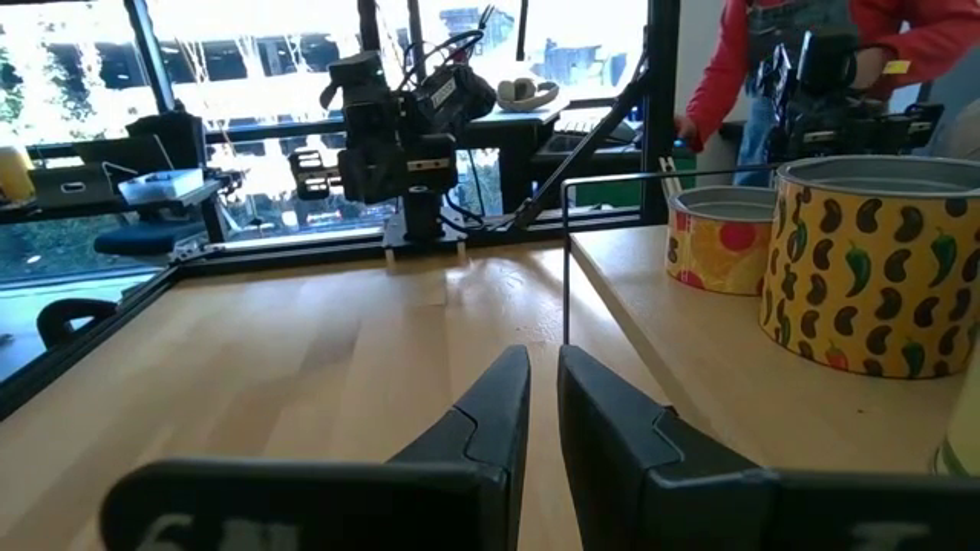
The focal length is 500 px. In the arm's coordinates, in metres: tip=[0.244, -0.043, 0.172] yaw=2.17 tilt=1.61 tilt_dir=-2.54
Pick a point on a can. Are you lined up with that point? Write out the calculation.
Can: at (720, 231)
Where the gripper would land if lowered straight down: below the picture
Offset right in the picture ≈ 0.087 m
Offset up in the picture ≈ 0.111 m
Picture right, in the arm's axes = (cos(yaw), sin(yaw)) = (cos(2.17), sin(2.17)) = (-0.564, 0.826)
Picture up, in the arm's axes = (-sin(yaw), cos(yaw)) = (-0.826, -0.564)
Move = offset right × picture right + offset up × picture up = 0.087 × (-0.564, 0.826) + 0.111 × (-0.826, -0.564) = (-0.141, 0.009) m
New position = tip + move = (0.244, -0.043) + (-0.141, 0.009) = (0.103, -0.034) m
Distance to move = √((-0.141)² + 0.009²) = 0.141 m
Lined up (within 0.02 m)? 0.141 ≥ 0.02, so no
